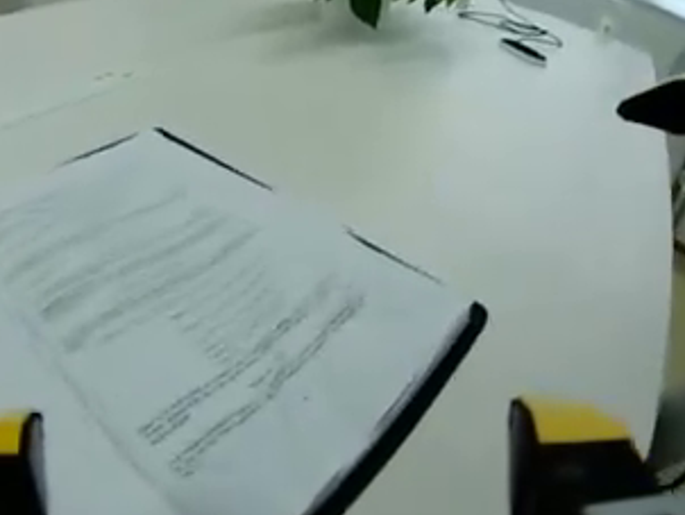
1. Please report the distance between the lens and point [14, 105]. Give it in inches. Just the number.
15.8
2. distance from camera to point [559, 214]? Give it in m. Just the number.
0.383
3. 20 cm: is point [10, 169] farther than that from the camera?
yep
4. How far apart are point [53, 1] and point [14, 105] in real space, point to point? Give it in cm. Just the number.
242.7
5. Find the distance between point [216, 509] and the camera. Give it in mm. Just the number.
160
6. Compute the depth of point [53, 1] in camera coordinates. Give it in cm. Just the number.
203.9
